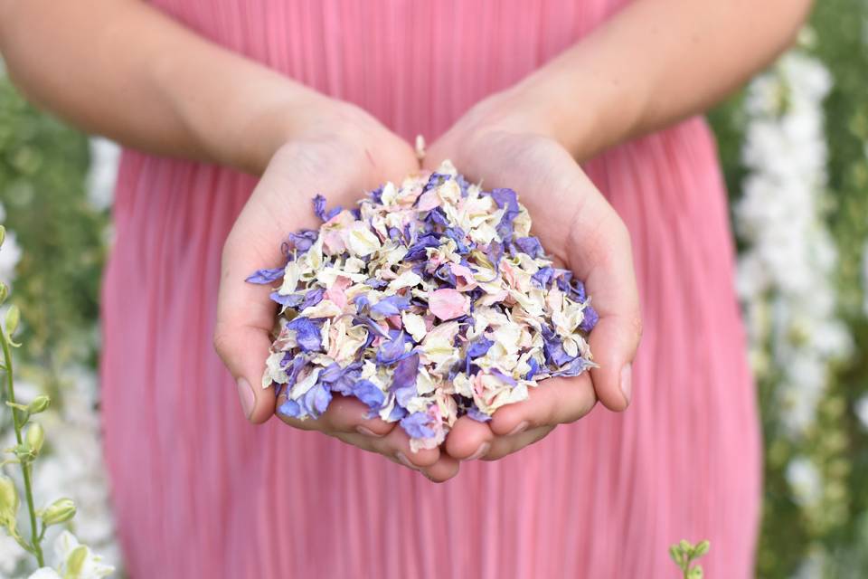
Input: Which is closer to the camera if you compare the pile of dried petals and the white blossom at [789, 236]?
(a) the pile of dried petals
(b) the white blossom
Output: a
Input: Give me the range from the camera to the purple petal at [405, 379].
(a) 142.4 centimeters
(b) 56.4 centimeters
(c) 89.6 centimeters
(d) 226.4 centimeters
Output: b
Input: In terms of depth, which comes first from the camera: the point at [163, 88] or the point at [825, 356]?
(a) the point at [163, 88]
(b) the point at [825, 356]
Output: a
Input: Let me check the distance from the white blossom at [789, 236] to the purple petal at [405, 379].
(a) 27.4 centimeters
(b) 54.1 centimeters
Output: b
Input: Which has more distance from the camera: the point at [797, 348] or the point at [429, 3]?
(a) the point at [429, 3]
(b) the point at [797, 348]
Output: b
